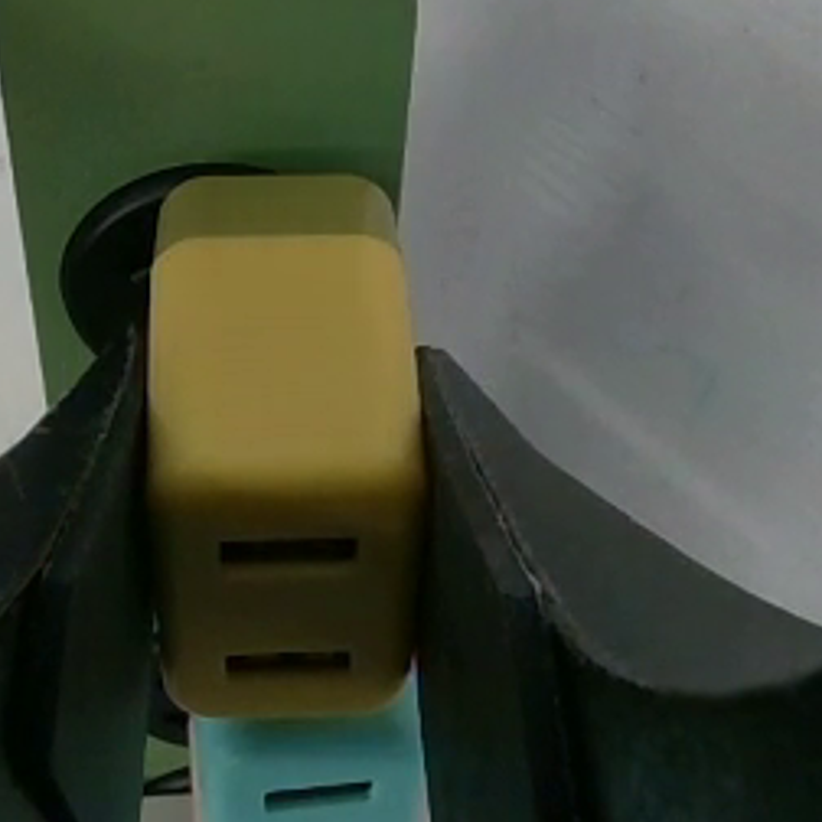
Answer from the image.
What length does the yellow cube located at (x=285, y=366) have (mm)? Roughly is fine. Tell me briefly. close to 55 mm
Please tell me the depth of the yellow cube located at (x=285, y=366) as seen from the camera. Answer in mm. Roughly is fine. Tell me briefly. It's about 122 mm away.
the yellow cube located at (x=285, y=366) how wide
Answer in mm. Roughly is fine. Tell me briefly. 24 mm or so.
